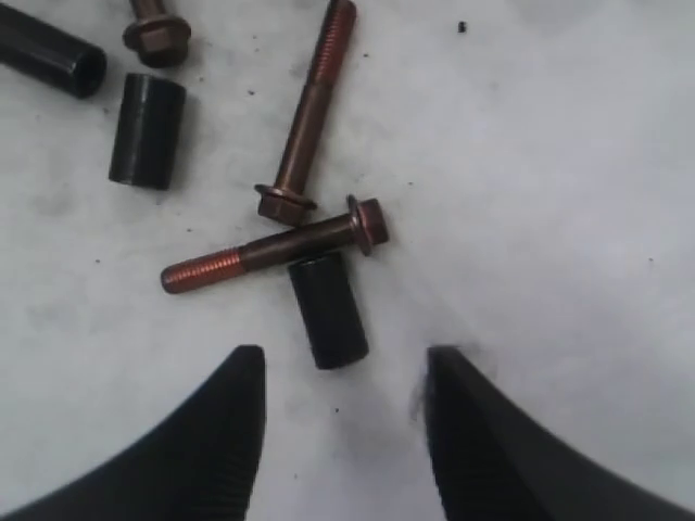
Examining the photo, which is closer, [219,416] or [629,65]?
[219,416]

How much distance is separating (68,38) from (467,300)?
0.155 meters

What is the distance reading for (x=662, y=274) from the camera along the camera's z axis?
186 millimetres

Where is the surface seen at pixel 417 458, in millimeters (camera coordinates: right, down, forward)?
(24, 77, 187)

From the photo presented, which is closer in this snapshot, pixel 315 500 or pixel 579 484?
pixel 579 484

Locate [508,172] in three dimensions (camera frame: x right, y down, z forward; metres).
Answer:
(0.055, -0.023, 0.184)

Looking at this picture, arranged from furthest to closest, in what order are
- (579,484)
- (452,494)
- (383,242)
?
1. (383,242)
2. (452,494)
3. (579,484)

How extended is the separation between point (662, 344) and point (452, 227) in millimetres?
84

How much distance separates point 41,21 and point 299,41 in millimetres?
81

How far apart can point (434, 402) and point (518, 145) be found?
0.349ft

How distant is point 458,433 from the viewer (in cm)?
9.5

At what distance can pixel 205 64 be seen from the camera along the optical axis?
0.593 feet

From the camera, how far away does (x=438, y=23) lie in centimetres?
18.2

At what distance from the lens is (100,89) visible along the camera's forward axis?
0.180 m

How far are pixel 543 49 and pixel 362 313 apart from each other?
0.359ft

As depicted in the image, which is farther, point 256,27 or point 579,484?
point 256,27

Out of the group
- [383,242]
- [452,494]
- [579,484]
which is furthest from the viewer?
[383,242]

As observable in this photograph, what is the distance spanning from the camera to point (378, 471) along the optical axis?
187mm

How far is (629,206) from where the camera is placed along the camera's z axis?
185mm

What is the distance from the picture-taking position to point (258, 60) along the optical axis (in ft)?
0.595

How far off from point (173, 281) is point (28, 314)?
0.174ft

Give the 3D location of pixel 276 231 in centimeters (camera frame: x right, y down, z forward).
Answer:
(-2.5, -0.2, 18.3)

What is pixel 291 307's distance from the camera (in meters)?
0.184
